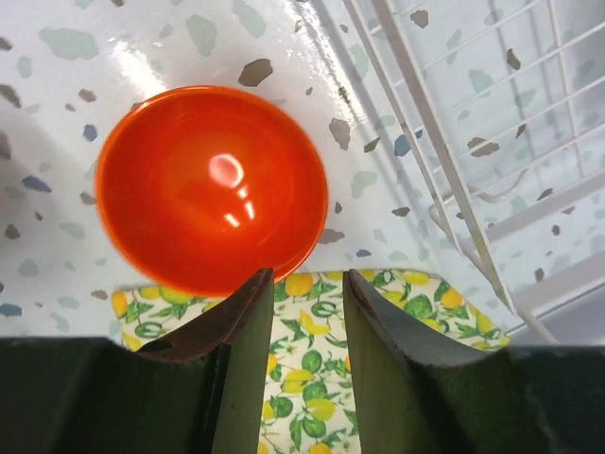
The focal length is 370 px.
Would a gripper nudging the red-orange bowl at [211, 183] straight to the image's closest side edge push it left or right?
[A] left
[B] right
[A]
If this image were split down the middle into two tiles, which tile would hold the part of the dish rack at [560, 125], left or right?
[A] left
[B] right
[B]
Relative to the red-orange bowl at [211, 183], is the camera's pointing error a leftward one?
[A] no
[B] yes
[A]
Rotating the image by a half turn, which half holds the dish rack at [560, 125], left or right?
[A] left
[B] right
[A]
